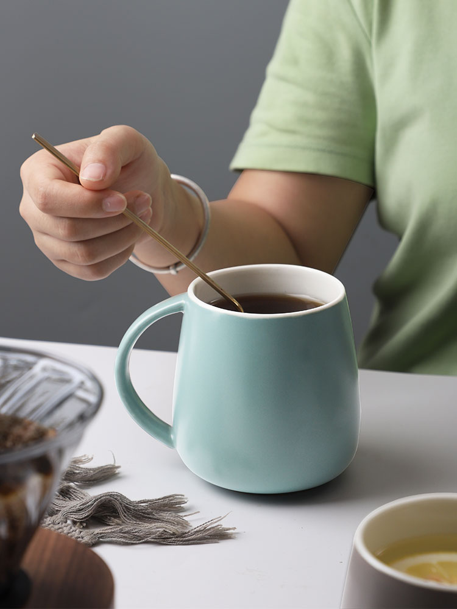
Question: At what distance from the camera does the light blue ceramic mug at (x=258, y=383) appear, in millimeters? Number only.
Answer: 544

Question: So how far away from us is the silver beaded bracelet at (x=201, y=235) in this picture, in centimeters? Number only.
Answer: 78.9

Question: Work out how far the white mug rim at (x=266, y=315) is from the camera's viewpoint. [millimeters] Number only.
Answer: 540

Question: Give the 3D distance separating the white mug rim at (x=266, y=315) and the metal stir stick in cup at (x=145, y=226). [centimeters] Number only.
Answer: 9.4

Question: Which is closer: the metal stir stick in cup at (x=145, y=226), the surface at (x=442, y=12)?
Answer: metal stir stick in cup at (x=145, y=226)

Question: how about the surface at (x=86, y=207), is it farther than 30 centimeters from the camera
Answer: Yes.

